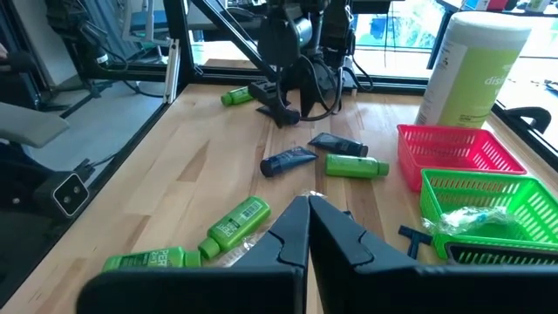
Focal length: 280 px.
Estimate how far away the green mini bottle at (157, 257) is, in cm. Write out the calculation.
Actual span ~ 9.7 cm
Endpoints: (107, 260), (200, 256)
Apparent span = sqrt((200 - 107)**2 + (260 - 256)**2) = 93 px
Depth = focal length * actual span / apparent span = 280 * 9.7 / 93 = 29.2 cm
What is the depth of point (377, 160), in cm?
44.4
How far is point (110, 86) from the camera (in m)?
2.481
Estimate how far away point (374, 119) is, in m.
0.591
